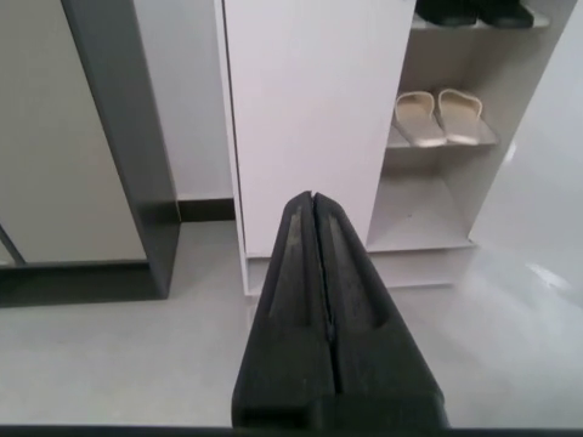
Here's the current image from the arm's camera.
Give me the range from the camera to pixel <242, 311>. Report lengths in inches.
40.2 in
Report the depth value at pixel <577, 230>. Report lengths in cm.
80.2 cm
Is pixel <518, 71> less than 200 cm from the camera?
Yep
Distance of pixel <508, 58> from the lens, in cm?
84.7 cm
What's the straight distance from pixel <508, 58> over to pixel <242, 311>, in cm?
83.8 cm
